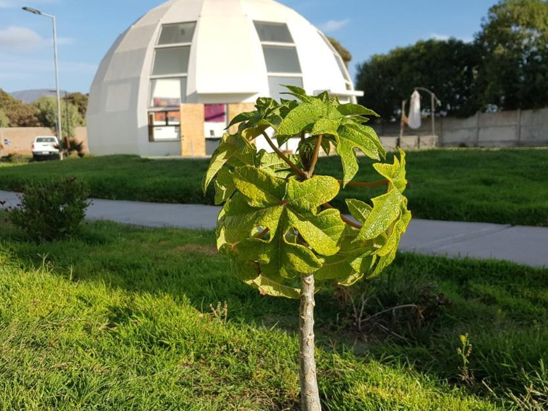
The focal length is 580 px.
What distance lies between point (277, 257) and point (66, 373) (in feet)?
5.49

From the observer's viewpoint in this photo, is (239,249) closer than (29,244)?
Yes

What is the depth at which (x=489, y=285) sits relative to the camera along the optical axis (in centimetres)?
373

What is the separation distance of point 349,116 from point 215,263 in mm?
3102

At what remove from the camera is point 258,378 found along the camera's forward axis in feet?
7.99

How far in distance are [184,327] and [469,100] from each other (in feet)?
143

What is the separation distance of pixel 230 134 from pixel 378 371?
1474mm

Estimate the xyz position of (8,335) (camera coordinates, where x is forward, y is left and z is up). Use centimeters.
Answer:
(278, 131, -64)

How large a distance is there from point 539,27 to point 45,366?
41.2 meters

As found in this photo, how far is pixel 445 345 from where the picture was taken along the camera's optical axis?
2693 millimetres

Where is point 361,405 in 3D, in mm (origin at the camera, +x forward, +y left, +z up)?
(2134, -324, -746)

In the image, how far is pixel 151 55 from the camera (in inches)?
1129

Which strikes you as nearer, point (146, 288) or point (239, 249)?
point (239, 249)

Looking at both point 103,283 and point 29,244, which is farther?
point 29,244

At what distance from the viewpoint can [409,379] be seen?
235 centimetres

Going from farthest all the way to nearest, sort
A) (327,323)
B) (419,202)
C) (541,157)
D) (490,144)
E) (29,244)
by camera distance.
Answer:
(490,144)
(541,157)
(419,202)
(29,244)
(327,323)

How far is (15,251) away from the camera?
4394 millimetres

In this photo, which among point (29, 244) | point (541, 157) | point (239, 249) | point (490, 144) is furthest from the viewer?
point (490, 144)

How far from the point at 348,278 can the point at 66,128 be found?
184ft

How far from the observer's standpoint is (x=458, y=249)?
491 cm

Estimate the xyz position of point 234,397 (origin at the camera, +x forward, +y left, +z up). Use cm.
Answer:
(230, 16, -78)

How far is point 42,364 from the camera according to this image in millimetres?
2493

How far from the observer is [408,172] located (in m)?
10.1
